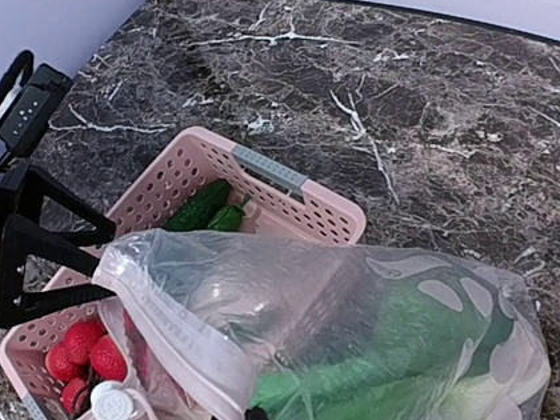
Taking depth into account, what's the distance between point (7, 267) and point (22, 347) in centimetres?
About 20.8 cm.

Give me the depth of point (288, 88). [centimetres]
About 54.1 cm.

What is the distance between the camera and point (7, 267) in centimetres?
About 21.1 cm.

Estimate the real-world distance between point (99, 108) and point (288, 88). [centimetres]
About 29.5 cm.

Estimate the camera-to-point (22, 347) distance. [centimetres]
About 36.7 cm.

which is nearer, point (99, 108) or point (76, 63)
Point (99, 108).

